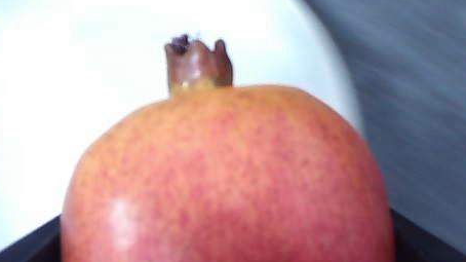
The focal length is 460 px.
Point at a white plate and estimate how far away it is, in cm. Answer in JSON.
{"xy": [55, 54], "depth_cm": 23.8}
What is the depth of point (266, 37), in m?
0.21
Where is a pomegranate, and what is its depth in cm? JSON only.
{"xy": [227, 225], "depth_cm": 7.6}
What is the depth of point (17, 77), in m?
0.24
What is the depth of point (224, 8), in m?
0.22
